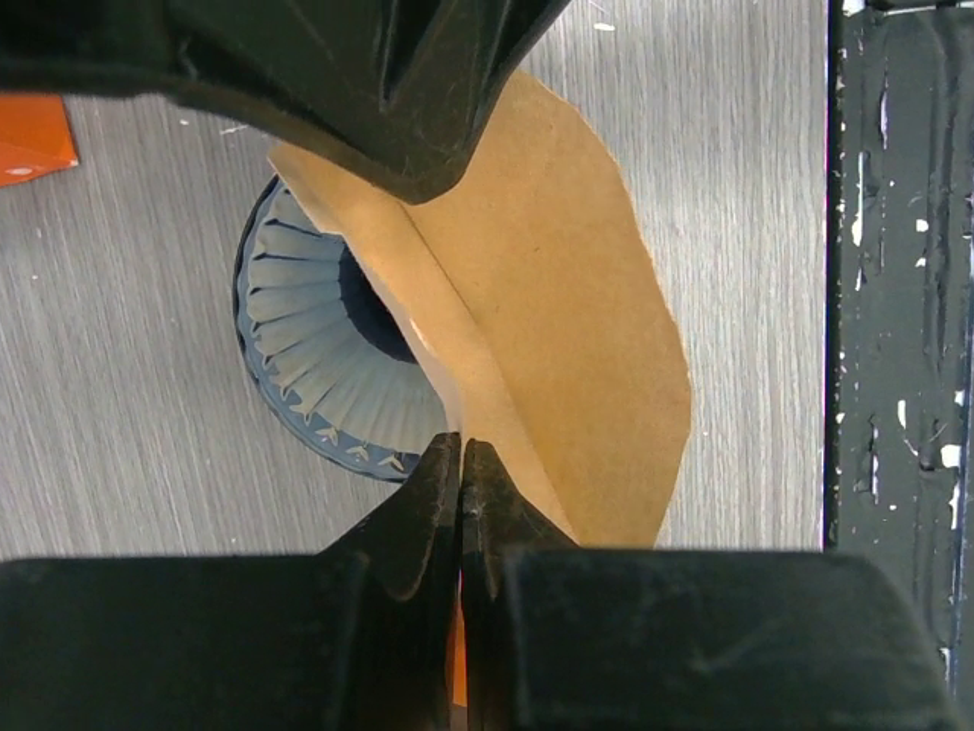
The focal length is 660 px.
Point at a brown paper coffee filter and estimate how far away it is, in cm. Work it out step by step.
Location: (509, 270)
Edge pixels: (426, 371), (636, 229)
Size in pixels = √((636 − 426)² + (371 − 229)²) = 254 px
Physical size ≈ 5.4 cm
Depth = focal length × physical size / size in pixels = 660 × 5.4 / 254 = 14.0 cm
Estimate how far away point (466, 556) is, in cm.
8.3
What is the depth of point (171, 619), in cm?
3.2
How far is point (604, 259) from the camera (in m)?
0.132
